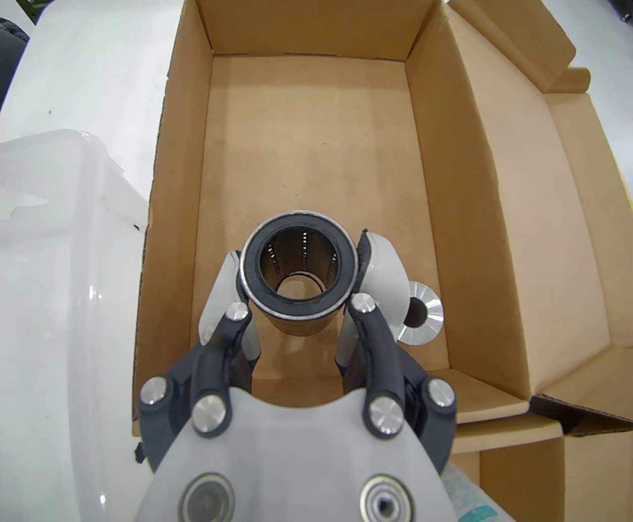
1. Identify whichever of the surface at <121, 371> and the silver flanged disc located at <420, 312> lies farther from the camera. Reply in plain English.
Of the pair the surface at <121, 371> and the silver flanged disc located at <420, 312>, the one farther out is the surface at <121, 371>.
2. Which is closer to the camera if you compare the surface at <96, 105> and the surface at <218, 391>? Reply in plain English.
Between the surface at <96, 105> and the surface at <218, 391>, the lens is nearest to the surface at <218, 391>.
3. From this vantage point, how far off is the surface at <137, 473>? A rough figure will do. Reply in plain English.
The estimated depth of the surface at <137, 473> from the camera is 16 cm.
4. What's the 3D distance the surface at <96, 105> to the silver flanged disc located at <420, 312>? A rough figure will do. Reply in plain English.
distance from the surface at <96, 105> to the silver flanged disc located at <420, 312> is roughly 35 cm
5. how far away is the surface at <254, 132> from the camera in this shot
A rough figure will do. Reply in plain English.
The range from the camera to the surface at <254, 132> is 22 cm.
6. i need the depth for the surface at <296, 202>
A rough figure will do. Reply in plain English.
From the lens, the surface at <296, 202> is about 21 cm away.
